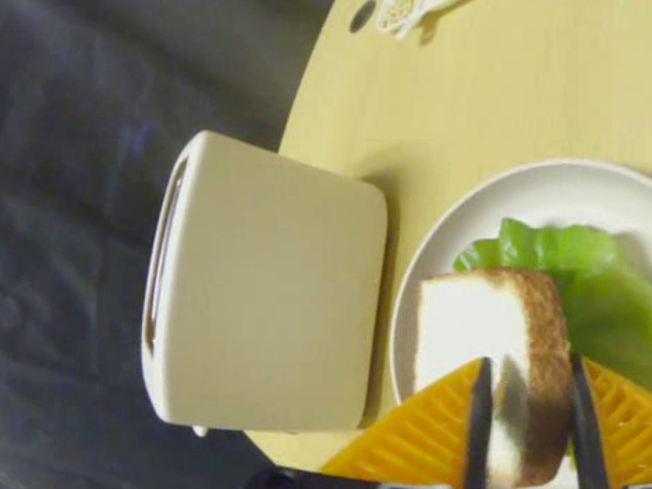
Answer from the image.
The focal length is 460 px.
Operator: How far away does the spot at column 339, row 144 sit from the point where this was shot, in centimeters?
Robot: It's about 50.0 cm away.
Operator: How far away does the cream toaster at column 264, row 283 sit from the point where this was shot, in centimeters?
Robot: It's about 30.1 cm away.
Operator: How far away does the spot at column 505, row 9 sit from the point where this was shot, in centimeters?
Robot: It's about 30.7 cm away.
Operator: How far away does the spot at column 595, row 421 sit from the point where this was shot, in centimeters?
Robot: It's about 9.4 cm away.
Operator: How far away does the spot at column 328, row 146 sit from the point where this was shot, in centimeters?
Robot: It's about 52.5 cm away.
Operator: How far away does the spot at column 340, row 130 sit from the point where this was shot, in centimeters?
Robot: It's about 50.5 cm away.
